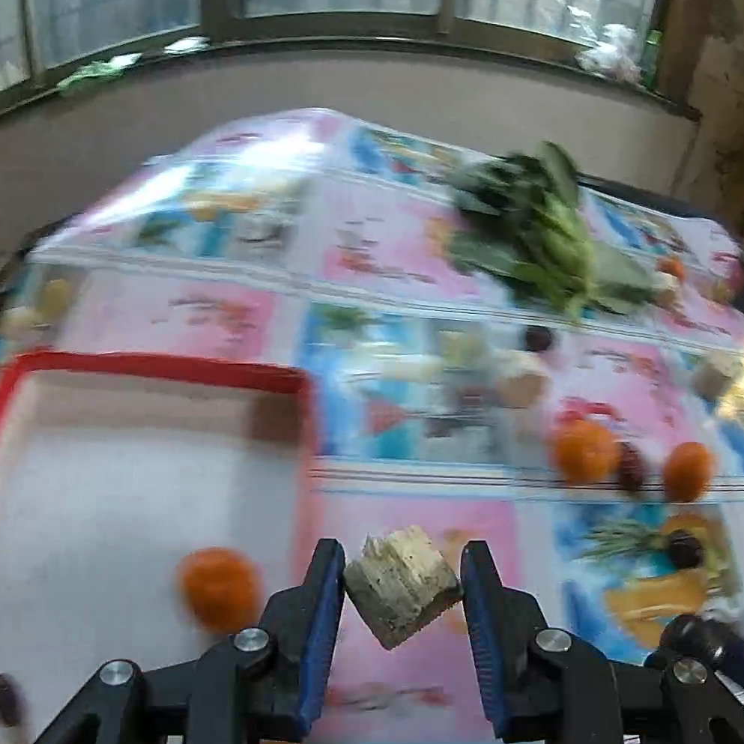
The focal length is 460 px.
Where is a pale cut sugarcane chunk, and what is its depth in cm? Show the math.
Pixel: (401, 584)
Edge pixels: (357, 610), (438, 551)
Size in the image = √((438 - 357)² + (610 - 551)²) = 100 px
True size ≈ 2.2 cm
Depth = focal length × true size / size in the image = 460 × 2.2 / 100 = 10.1 cm
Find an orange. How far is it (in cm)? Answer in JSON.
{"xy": [218, 581], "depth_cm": 16.0}
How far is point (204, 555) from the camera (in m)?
0.166
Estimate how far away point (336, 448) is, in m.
0.239
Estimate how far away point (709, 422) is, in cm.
27.7
